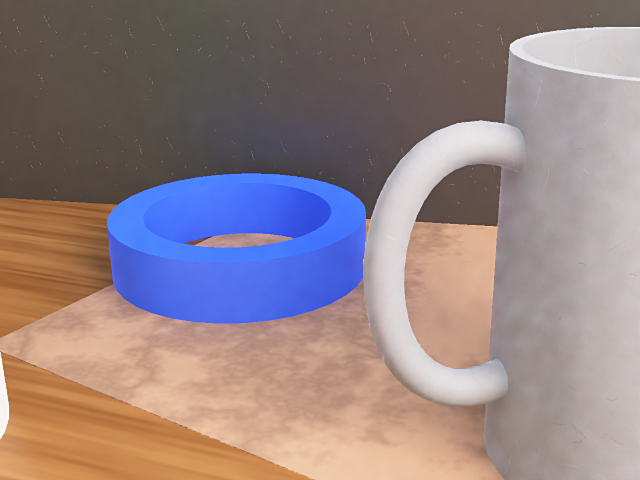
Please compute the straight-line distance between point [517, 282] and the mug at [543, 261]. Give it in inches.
That's roughly 0.5 inches.
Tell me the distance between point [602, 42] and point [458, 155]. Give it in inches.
About 2.7 inches apart.
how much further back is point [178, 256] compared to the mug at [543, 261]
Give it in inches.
I'd say 4.5 inches.
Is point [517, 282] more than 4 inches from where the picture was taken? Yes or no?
Yes.
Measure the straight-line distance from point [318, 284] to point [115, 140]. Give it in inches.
Roughly 6.1 inches in a straight line.
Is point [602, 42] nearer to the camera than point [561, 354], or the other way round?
Point [561, 354], I think.
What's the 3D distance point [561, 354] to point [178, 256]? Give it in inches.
It comes to 6.1 inches.
